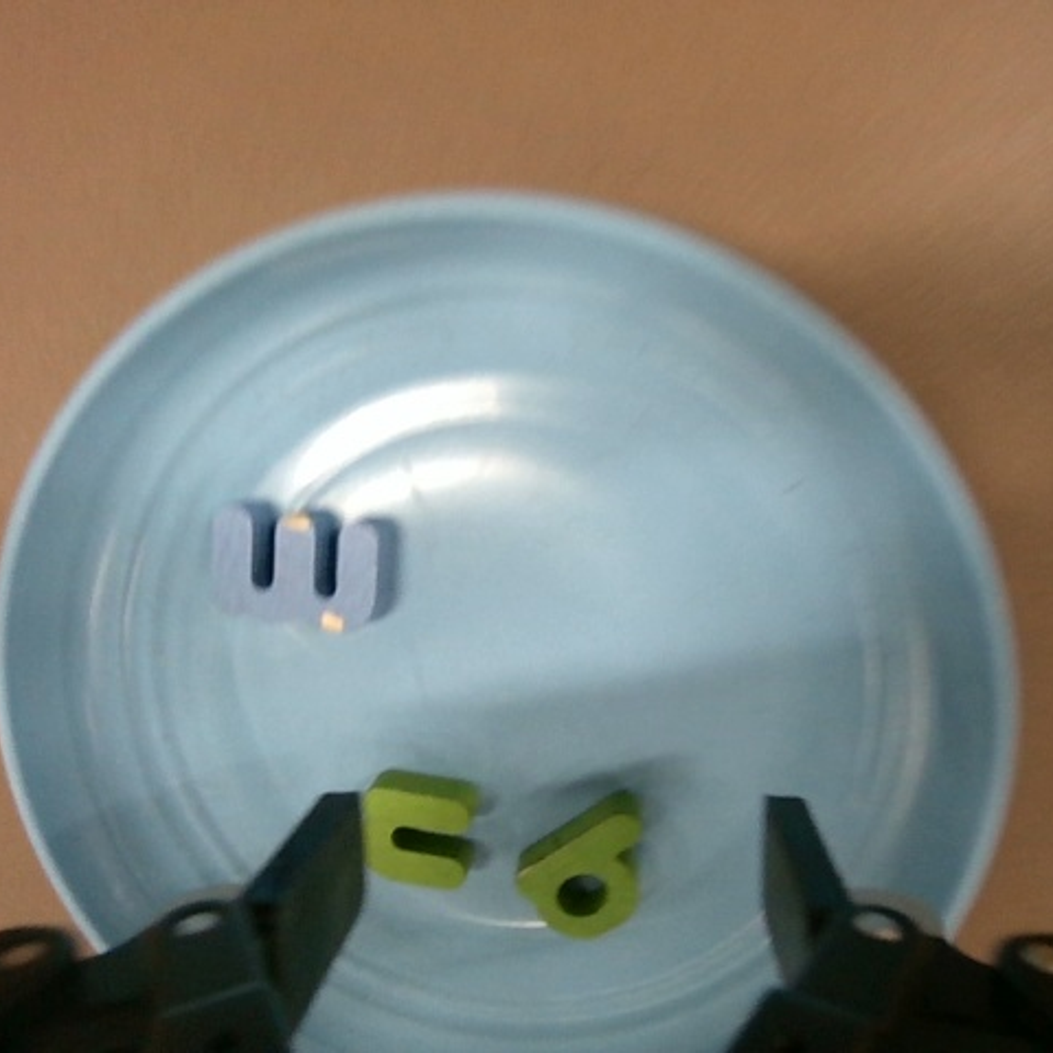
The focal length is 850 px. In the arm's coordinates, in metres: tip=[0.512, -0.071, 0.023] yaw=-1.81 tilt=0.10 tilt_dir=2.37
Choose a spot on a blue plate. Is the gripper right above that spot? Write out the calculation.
Blue plate: at (874, 439)
Where the gripper would land: (574, 792)
Error right in the picture ≈ 0.059 m
Error up in the picture ≈ 0.079 m
Picture right, in the arm's axes = (cos(yaw), sin(yaw)) = (cos(-1.81), sin(-1.81)) = (-0.237, -0.972)
Picture up, in the arm's axes = (-sin(yaw), cos(yaw)) = (0.972, -0.237)
Move = error right * picture right + error up * picture up = 0.059 * (-0.237, -0.972) + 0.079 * (0.972, -0.237) = (0.063, -0.076) m
Goal = tip + move = (0.512, -0.071) + (0.063, -0.076) = (0.575, -0.147) m
Length of the move = sqrt(0.063^2 + (-0.076)^2) = 0.099 m
Lined up (within 0.02 m)? 0.099 >= 0.02, so no
